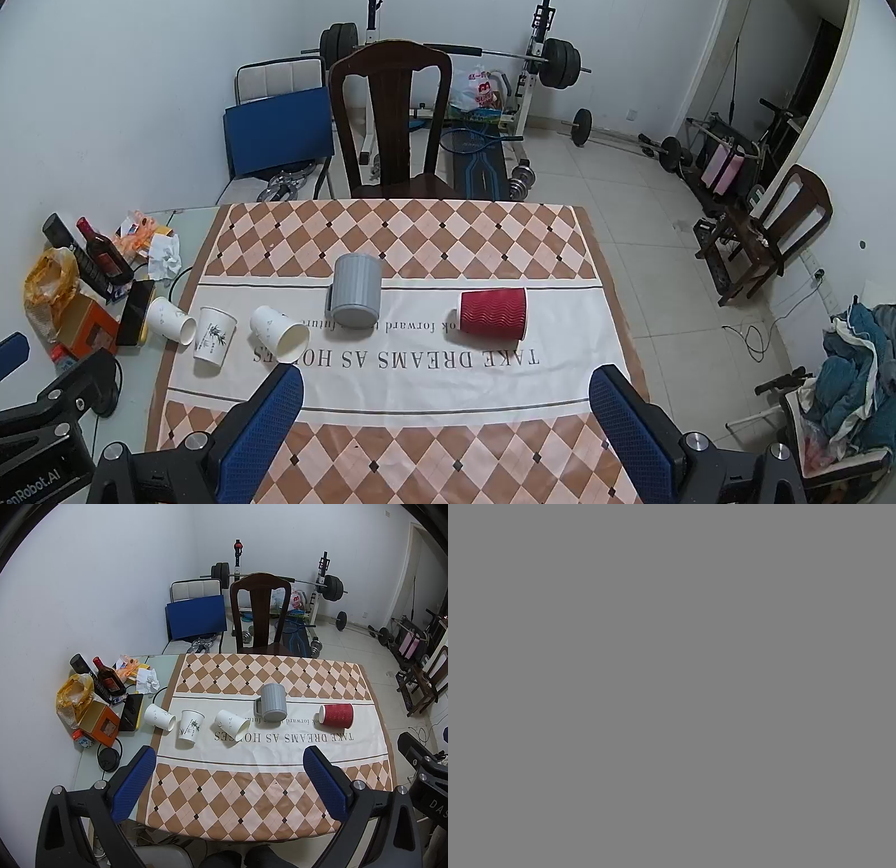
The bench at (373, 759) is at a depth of 16.6 inches.
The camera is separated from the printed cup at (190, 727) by 19.7 inches.
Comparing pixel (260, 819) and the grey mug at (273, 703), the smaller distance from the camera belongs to pixel (260, 819).
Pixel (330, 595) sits 62.3 inches from the camera.
